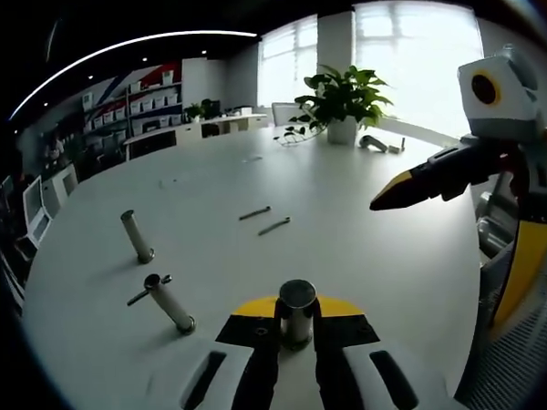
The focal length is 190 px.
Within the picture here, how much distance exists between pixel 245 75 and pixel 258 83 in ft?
2.090

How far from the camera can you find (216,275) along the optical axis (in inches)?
7.22

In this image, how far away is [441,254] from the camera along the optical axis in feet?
0.589

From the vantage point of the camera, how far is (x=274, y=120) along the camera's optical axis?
5.016 feet

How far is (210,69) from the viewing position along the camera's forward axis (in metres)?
4.072

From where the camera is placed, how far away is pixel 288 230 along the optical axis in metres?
0.248

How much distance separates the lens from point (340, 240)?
8.83 inches

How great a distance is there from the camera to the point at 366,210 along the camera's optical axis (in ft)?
0.938

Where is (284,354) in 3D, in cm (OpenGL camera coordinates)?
(0.5, -11.1, -11.1)

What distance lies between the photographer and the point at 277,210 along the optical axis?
292 mm

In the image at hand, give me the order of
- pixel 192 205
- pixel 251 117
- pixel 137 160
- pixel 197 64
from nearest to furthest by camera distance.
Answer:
pixel 192 205, pixel 137 160, pixel 251 117, pixel 197 64

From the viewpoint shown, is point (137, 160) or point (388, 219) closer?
point (388, 219)

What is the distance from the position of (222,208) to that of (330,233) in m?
0.170

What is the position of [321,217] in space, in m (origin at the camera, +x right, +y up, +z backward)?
(0.069, -0.018, -0.271)

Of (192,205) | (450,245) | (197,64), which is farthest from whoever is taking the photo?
(197,64)

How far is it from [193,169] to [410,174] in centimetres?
49.2

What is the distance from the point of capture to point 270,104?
3574 mm

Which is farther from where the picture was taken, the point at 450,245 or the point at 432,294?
the point at 450,245

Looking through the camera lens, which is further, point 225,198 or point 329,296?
point 225,198

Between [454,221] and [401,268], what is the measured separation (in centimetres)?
20.6

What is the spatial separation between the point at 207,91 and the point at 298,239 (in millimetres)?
5399

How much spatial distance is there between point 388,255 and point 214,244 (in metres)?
0.212

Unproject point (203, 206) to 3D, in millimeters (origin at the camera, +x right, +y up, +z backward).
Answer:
(-118, -2, -311)
